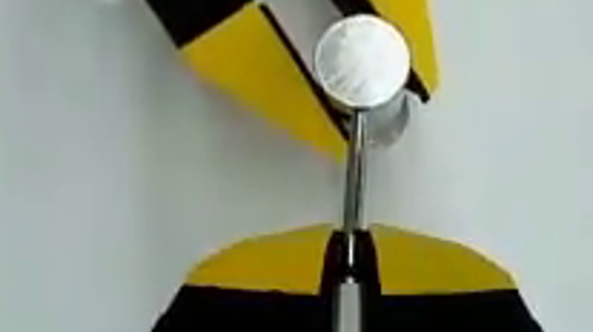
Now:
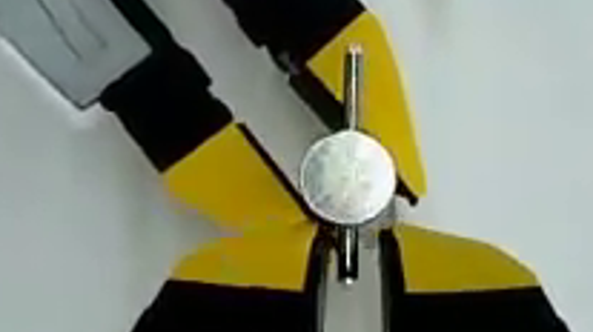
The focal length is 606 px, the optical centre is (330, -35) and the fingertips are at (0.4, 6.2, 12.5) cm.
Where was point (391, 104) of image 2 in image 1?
out of view
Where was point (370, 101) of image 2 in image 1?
out of view
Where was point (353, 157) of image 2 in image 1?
[369, 42]
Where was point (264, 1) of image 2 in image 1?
out of view
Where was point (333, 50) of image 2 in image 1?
out of view
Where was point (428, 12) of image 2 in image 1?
out of view
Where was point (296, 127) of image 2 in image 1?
[314, 11]
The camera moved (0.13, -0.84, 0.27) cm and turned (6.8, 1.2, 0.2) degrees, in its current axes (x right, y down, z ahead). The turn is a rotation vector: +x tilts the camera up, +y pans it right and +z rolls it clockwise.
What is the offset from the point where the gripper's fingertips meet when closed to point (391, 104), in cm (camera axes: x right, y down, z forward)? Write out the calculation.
In image 1: out of view, so can't triangulate
Estimated depth ≈ 14.0 cm
Right of the camera = (x − centre x) × depth / focal length = (391 − 330) × 14.0 / 606 = 1.4 cm
Down from the camera = (y − centre y) × depth / focal length = (104 − (-35)) × 14.0 / 606 = 3.2 cm
From the fingertips = (right, down, depth) − fingertips = (1.4, 3.2, 14.0) − (0.4, 6.2, 12.5) = (1.0, -3.0, 1.5) cm
Is that point where the fingertips would close? no
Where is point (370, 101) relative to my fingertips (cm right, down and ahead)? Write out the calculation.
In image 1: out of view, so can't triangulate
Estimated depth ≈ 13.9 cm
Right of the camera = (x − centre x) × depth / focal length = (370 − 330) × 13.9 / 606 = 0.9 cm
Down from the camera = (y − centre y) × depth / focal length = (101 − (-35)) × 13.9 / 606 = 3.1 cm
From the fingertips = (right, down, depth) − fingertips = (0.9, 3.1, 13.9) − (0.4, 6.2, 12.5) = (0.5, -3.1, 1.4) cm
Is that point where the fingertips would close? no
